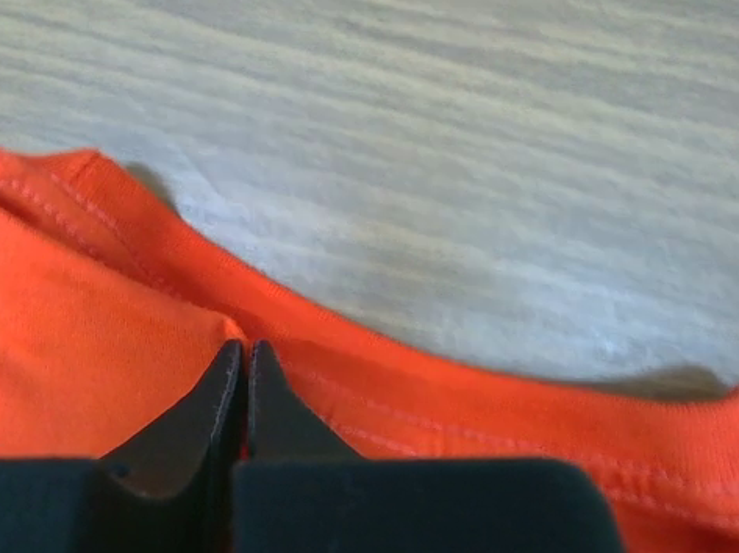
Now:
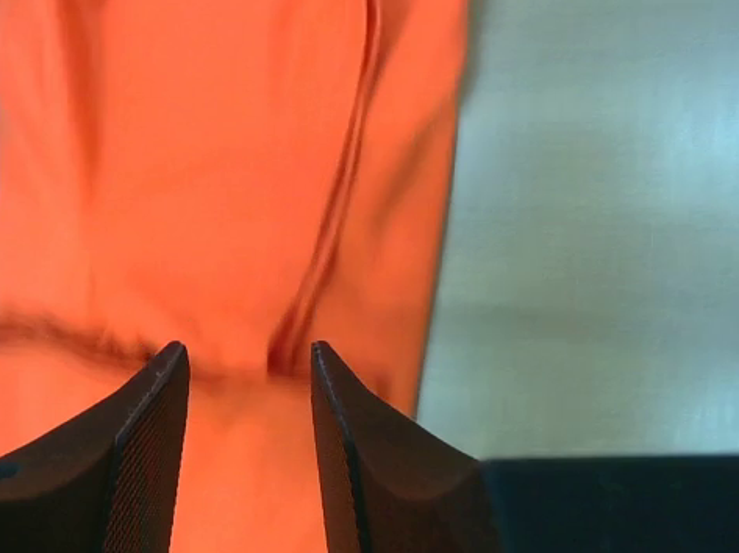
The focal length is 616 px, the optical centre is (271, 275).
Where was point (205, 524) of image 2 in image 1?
out of view
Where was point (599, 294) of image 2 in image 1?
out of view
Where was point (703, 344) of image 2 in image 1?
out of view
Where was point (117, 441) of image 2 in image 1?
on the gripper
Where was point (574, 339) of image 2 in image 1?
out of view
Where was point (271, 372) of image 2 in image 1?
out of view
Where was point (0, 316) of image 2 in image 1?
out of view
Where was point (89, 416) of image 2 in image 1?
on the gripper
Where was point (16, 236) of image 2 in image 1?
out of view
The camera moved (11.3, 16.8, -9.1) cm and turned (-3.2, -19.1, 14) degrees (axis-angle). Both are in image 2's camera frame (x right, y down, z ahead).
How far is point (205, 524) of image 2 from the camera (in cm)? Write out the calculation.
In image 1: out of view, so can't triangulate
Depth by eye ≈ 26.6 cm
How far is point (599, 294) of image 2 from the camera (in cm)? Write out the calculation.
In image 1: out of view, so can't triangulate
Depth by eye ≈ 19.3 cm
